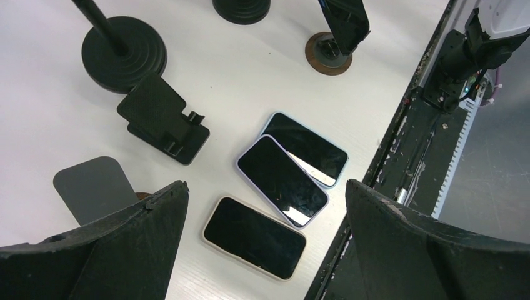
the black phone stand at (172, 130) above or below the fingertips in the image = above
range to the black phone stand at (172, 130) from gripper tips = 256 mm
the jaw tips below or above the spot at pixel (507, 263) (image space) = above
